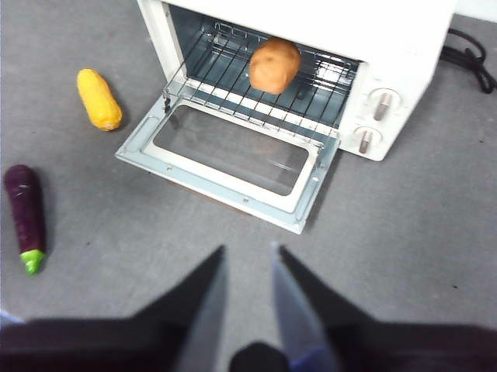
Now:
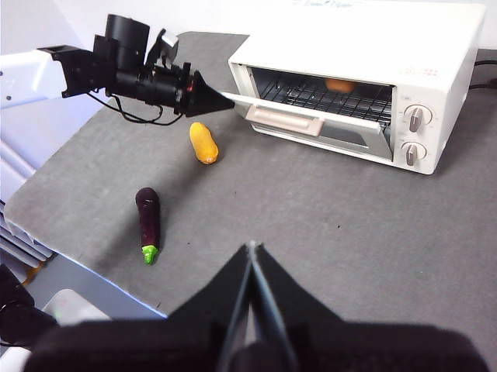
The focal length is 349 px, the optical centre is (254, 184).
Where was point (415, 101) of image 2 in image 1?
[386, 85]
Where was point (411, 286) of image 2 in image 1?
[357, 290]
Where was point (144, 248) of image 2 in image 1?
[24, 254]
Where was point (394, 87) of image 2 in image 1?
[363, 63]
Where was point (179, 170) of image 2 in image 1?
[67, 137]
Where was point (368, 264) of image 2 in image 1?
[312, 266]
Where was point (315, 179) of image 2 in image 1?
[250, 158]
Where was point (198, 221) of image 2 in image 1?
[99, 212]
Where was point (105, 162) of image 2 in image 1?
out of view
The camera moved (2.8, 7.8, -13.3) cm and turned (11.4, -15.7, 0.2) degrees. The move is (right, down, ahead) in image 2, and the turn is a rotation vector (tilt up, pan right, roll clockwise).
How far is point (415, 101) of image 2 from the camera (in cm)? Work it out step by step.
In image 1: (386, 85)
Lens distortion: small
Corrected for the turn = (386, 85) rotated by (-11.4, 15.7, -0.2) degrees = (503, 147)
Shift in x = 503 − 415 = 88 px
Pixels from centre = 503 − 254 = 249 px
Depth = (focal length × move right − pixels from centre × move ahead) ÷ shift = (349 × 2.8 − 249 × (-13.3)) ÷ 88 = (977.2 − (-3311.7)) ÷ 88 = 4288.9 ÷ 88 = 48.7 cm
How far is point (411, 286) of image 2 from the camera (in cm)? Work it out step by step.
In image 1: (357, 290)
Lens distortion: small
Corrected for the turn = (357, 290) rotated by (-11.4, 15.7, -0.2) degrees = (491, 394)
Shift in y = 394 − 286 = 108 px
Pixels from centre = 394 − 184 = 210 px
Depth = (focal length × move down − pixels from centre × move ahead) ÷ shift = (349 × 7.8 − 210 × (-13.3)) ÷ 108 = (2722.2 − (-2793)) ÷ 108 = 5515.2 ÷ 108 = 51.1 cm
